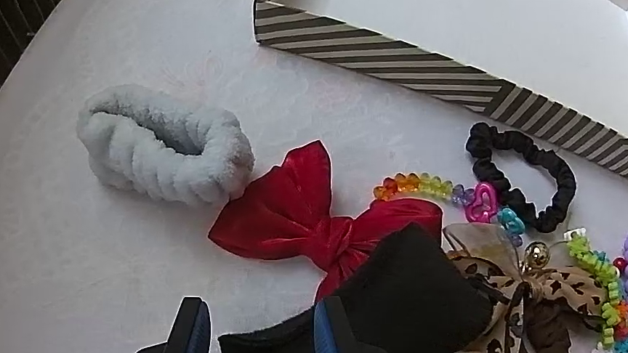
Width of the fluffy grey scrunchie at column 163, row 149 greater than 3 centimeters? yes
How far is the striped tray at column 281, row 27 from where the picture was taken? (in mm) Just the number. 244
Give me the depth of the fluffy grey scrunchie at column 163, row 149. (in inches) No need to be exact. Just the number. 7
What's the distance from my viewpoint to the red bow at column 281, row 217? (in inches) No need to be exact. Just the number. 8
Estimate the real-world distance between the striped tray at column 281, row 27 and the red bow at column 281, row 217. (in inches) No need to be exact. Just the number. 4
